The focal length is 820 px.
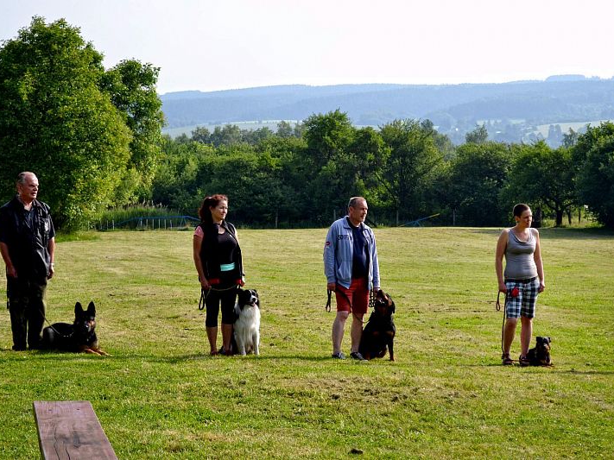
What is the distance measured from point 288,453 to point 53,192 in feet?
120

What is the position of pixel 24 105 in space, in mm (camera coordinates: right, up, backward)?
(-14128, 6221, -40991)

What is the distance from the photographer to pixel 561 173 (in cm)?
7097

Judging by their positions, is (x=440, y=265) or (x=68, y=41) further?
(x=68, y=41)

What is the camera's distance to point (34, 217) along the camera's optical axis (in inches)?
454

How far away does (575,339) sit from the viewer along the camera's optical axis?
15.7 meters

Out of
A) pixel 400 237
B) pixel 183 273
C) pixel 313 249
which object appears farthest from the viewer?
pixel 400 237

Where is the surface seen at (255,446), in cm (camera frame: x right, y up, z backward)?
(-47, -196, -741)

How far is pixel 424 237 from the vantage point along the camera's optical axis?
52.4m

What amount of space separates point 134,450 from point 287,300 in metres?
13.9

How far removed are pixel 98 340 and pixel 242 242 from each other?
3418 centimetres

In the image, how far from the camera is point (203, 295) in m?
11.9

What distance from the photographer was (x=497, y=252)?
38.6 feet

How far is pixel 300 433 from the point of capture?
309 inches

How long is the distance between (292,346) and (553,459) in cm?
697

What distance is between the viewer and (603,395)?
9.64m

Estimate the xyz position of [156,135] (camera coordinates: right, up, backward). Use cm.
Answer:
(-1045, 661, -5699)

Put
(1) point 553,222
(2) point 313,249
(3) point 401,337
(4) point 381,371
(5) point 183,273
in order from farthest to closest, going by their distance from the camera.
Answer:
(1) point 553,222, (2) point 313,249, (5) point 183,273, (3) point 401,337, (4) point 381,371

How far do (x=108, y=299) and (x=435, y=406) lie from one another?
13.5 meters

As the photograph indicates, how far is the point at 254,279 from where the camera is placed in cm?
2763

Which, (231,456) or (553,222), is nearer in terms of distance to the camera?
(231,456)

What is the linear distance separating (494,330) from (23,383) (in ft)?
32.7

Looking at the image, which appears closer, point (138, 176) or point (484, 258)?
point (484, 258)
